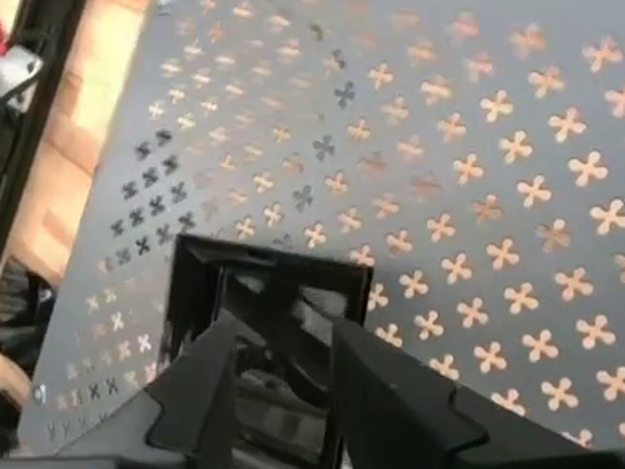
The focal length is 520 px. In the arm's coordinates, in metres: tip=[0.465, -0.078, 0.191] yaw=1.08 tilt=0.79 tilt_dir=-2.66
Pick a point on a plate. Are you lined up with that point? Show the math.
Plate: pixel (264, 376)
Where the gripper would land, going straight down: (377, 337)
Error right in the picture ≈ -0.023 m
Error up in the picture ≈ -0.010 m
Picture right, in the arm's axes = (cos(yaw), sin(yaw)) = (cos(1.08), sin(1.08)) = (0.471, 0.882)
Picture up, in the arm's axes = (-sin(yaw), cos(yaw)) = (-0.882, 0.471)
Move = error right × picture right + error up × picture up = -0.023 × (0.471, 0.882) + (-0.010) × (-0.882, 0.471) = (-0.002, -0.025) m
Goal = tip + move = (0.465, -0.078) + (-0.002, -0.025) = (0.463, -0.103) m
Distance to move = √((-0.002)² + (-0.025)²) = 0.025 m
Lined up (within 0.02 m)? 0.025 ≥ 0.02, so no
